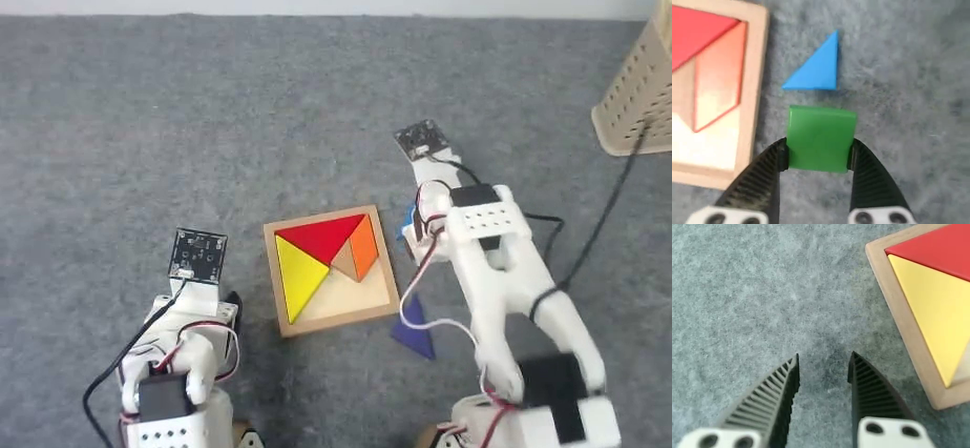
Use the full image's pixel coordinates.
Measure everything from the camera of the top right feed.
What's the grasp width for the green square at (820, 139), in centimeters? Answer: ~3.6 cm
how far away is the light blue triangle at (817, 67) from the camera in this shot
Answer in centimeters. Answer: ~12.8 cm
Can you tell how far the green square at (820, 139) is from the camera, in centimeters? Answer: ~11.5 cm
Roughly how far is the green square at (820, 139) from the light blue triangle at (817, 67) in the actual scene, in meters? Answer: ~0.044 m
